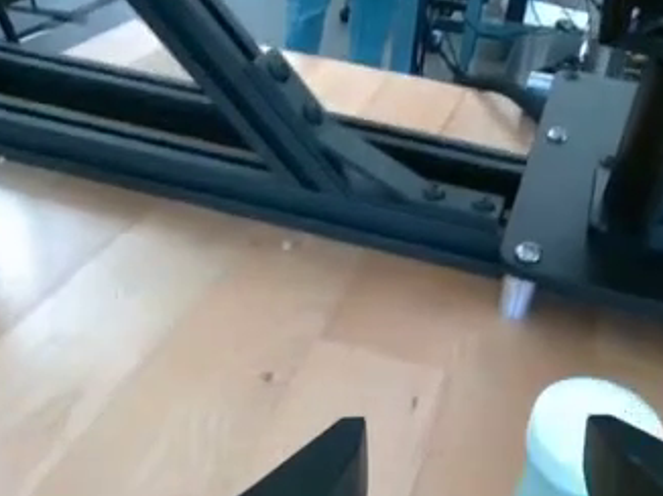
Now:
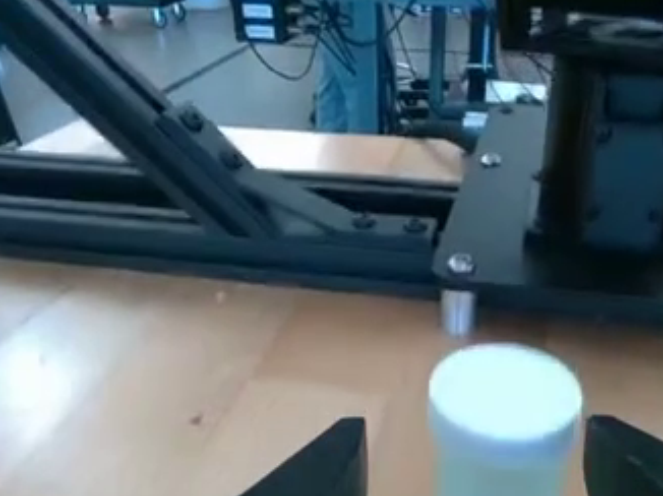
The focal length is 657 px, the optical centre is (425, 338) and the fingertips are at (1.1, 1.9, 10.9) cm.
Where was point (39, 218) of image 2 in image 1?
[112, 143]
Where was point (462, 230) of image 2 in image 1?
[530, 215]
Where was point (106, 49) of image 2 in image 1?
out of view
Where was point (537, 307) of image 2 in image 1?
[592, 301]
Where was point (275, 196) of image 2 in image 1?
[350, 155]
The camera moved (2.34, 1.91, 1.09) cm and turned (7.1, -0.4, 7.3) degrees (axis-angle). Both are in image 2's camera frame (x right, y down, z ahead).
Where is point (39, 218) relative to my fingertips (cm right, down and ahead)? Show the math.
In image 1: (112, 143)
Lens distortion: small
Corrected for the turn = (112, 143) rotated by (-7.1, 0.4, -7.3) degrees = (109, 269)
Parallax in x = 109 - 39 = 70 px
Pixels from centre = 109 - 425 = -316 px
Depth = (focal length * move right - pixels from centre * move ahead) / parallax = (657 * 2.34 - (-316) * 1.09) / 70 = (1537.38 - (-344.44)) / 70 = 1881.82 / 70 = 26.9 cm
Right of the camera ~ -16.0 cm
Down from the camera ~ -5.0 cm
Offset = (right, down, depth) - fingertips = (-16.0, -5.0, 26.9) - (1.1, 1.9, 10.9) = (-17.1, -6.9, 16.0) cm
Between the fingers? no
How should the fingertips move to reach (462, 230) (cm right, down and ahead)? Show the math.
In image 1: (530, 215)
Lens distortion: small
Corrected for the turn = (530, 215) rotated by (-7.1, 0.4, -7.3) degrees = (522, 285)
Parallax in x = 522 - 462 = 60 px
Pixels from centre = 522 - 425 = 97 px
Depth = (focal length * move right - pixels from centre * move ahead) / parallax = (657 * 2.34 - 97 * 1.09) / 60 = (1537.38 - 105.73) / 60 = 1431.65 / 60 = 23.9 cm
Right of the camera = (x - centre x) * depth / focal length = (462 - 425) * 23.9 / 657 = 1.3 cm
Down from the camera = (y - centre y) * depth / focal length = (230 - 338) * 23.9 / 657 = -3.9 cm
Offset = (right, down, depth) - fingertips = (1.3, -3.9, 23.9) - (1.1, 1.9, 10.9) = (0.2, -5.8, 13.0) cm
Between the fingers? no
